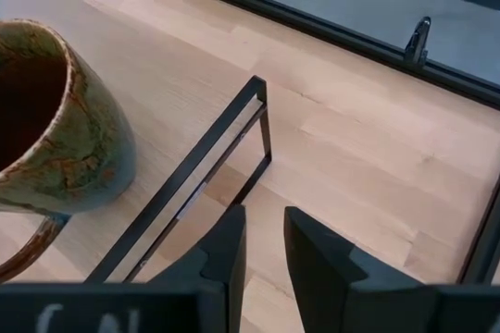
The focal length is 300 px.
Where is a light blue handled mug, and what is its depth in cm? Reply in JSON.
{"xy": [41, 146], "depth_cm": 13.7}
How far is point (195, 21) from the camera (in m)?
0.49
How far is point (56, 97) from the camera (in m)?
0.21
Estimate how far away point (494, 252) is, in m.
0.32
